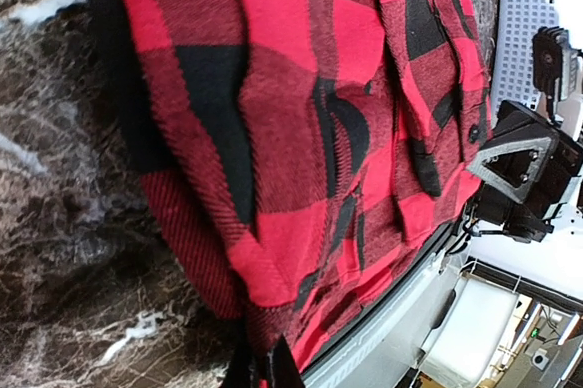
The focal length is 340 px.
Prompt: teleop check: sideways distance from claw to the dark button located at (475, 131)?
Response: 14.9cm right

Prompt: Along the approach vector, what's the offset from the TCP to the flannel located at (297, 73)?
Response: 3.2cm

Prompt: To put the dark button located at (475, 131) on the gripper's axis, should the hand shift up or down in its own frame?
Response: up

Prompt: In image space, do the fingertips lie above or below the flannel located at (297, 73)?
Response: below

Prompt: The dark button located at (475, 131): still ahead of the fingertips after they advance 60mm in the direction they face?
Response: yes

